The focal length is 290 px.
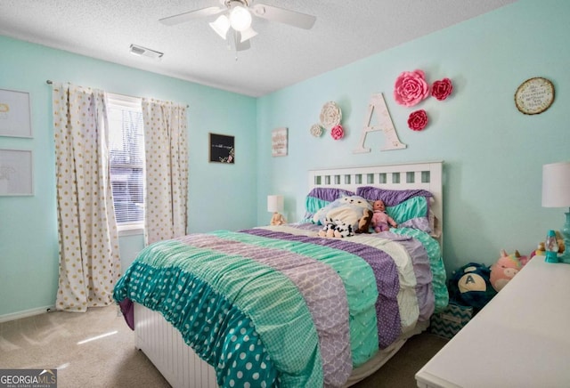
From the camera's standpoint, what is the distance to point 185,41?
8.82ft

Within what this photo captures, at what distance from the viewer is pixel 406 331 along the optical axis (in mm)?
1871

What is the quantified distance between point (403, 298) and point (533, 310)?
0.83 m

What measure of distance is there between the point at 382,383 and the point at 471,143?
6.39ft

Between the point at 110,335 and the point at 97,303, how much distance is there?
80 centimetres

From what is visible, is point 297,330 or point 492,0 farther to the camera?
point 492,0

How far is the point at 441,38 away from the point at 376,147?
1094 mm

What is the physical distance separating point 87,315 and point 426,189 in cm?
333

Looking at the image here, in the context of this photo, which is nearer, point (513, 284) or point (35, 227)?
point (513, 284)

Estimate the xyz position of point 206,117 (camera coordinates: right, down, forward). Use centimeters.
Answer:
(-106, -102, 387)

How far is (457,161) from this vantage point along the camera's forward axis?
2.48 m

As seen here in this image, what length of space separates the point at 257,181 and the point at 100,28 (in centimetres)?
263

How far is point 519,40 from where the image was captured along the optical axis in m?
2.15

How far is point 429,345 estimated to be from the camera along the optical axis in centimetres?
212

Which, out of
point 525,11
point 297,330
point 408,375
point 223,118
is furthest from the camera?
point 223,118

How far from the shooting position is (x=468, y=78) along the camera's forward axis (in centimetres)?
240

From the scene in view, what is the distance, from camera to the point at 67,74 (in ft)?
9.42

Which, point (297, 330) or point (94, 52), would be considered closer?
point (297, 330)

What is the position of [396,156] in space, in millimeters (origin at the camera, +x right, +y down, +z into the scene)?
(1119, -379, 2881)

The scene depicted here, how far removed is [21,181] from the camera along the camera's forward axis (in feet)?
8.70

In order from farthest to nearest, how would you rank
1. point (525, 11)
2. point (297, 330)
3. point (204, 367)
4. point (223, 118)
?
point (223, 118), point (525, 11), point (204, 367), point (297, 330)

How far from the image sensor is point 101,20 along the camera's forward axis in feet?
7.64

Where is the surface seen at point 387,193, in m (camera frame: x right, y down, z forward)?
(0.98, 0.00, 2.73)
